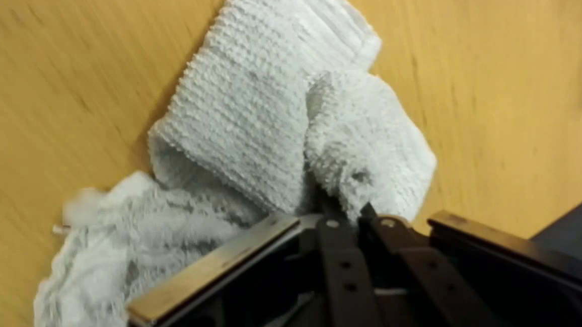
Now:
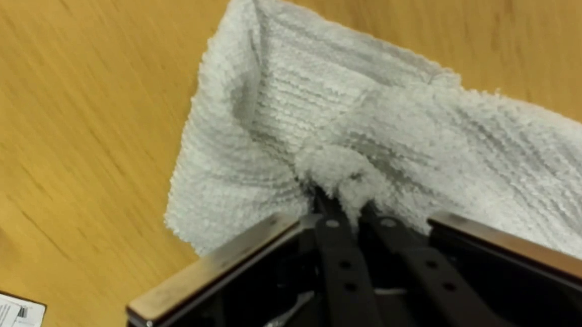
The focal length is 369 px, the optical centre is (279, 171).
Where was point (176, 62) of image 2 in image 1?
out of view
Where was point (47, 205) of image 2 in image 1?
out of view
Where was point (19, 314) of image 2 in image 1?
out of view
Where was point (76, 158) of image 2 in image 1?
out of view
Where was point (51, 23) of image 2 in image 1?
out of view
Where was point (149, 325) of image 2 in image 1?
on the gripper
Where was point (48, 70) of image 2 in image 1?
out of view
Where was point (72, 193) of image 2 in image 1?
out of view
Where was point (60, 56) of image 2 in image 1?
out of view
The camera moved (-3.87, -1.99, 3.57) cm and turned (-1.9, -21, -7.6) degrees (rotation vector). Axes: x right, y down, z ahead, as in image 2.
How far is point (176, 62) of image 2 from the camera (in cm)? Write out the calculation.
Match in image 1: out of view, so can't triangulate
Depth ≈ 15.3 cm
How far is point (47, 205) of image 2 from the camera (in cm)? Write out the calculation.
Match in image 1: out of view, so can't triangulate
Depth ≈ 19.1 cm
